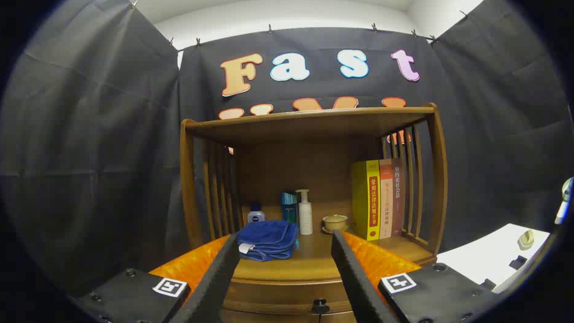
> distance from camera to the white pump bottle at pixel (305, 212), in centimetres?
Around 66.4 cm.
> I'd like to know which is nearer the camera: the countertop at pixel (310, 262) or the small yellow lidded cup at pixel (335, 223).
The countertop.
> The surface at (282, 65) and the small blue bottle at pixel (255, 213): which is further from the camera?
The surface at (282, 65).
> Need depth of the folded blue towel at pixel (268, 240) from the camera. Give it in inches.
Around 19.7 in.
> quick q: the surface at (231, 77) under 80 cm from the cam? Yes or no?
No.
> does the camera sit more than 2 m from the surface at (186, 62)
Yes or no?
No.
